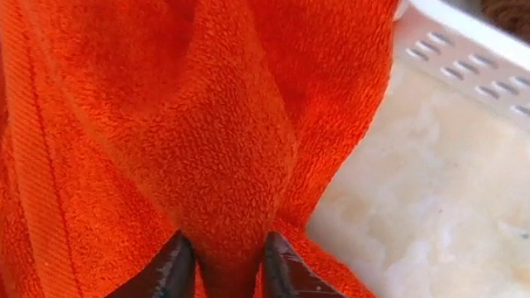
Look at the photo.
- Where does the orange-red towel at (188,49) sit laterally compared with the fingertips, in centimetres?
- left: 1.2 centimetres
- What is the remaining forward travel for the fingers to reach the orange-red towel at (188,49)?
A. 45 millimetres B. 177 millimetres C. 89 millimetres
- A
